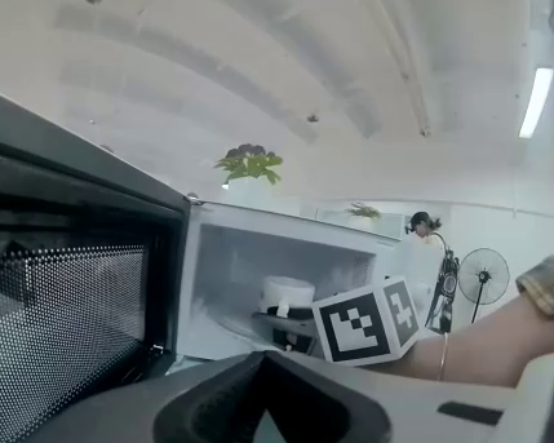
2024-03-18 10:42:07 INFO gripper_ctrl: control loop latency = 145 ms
> What's the range from the camera to pixel (x=293, y=109) in centimeters? Round it.
approximately 350 centimeters
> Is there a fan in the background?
Yes, there is a fan in the background on the right.
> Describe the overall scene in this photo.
A microwave stands with its door open and a white cup inside, while an arm reaches in from the right near a cube printed with black-and-white square markers. Leafy plants are visible above the microwave, and a person and a standing fan are in the background. The room has pale walls and a bright strip light on the ceiling.
> Estimate depth: the cup located at (x=287, y=297). Use centimeters. Round it.
approximately 29 centimeters
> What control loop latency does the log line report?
The log line reports a control loop latency of 145 ms.
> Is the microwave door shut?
No, the microwave door is open.
